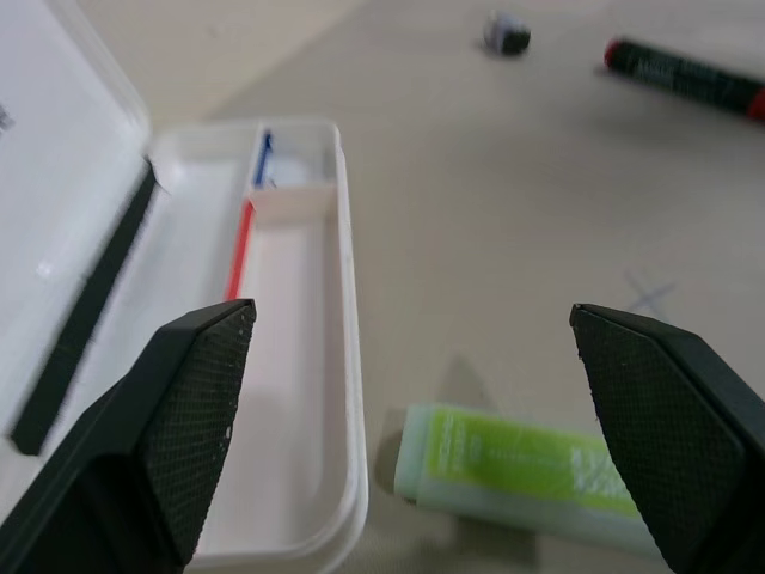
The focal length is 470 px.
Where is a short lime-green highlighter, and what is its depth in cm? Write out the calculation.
Location: (526, 477)
Edge pixels: (521, 528), (543, 428)
Apparent size = sqrt((543 - 521)^2 + (528 - 428)^2) = 102 px
Real size: about 2.6 cm
Distance from the camera = focal length * real size / apparent size = 470 * 2.6 / 102 = 12.0 cm
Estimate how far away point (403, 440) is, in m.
0.123
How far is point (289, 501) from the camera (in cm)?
11.1
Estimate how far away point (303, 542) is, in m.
0.101
